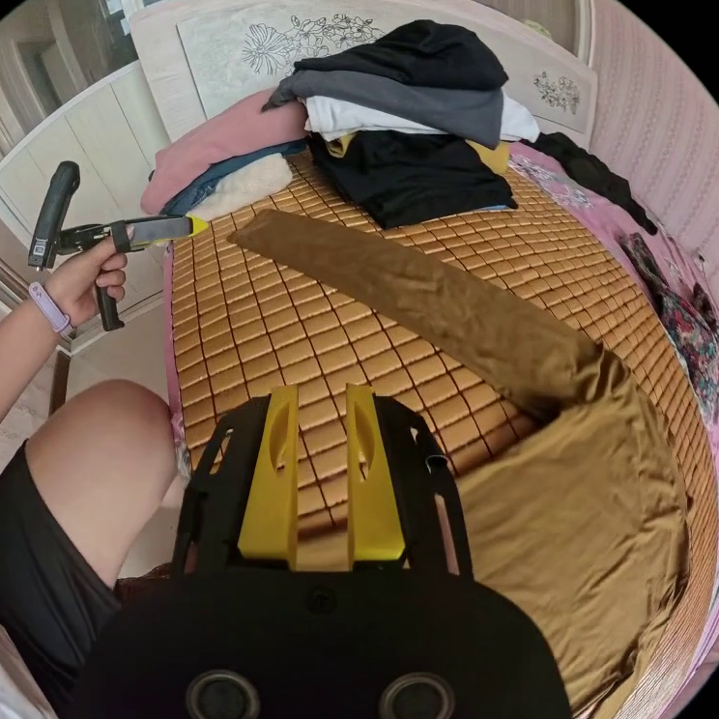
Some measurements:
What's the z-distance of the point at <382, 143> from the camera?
The depth is 33.6 centimeters.
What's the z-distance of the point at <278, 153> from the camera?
The depth is 39.7 centimeters.
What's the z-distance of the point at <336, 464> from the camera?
The depth is 21.2 centimeters.
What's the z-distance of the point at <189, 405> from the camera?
The depth is 23.6 centimeters.
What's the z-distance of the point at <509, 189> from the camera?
The depth is 43.5 centimeters.
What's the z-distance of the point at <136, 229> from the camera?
The depth is 20.9 centimeters.
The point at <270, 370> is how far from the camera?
It's about 25.3 centimeters away.
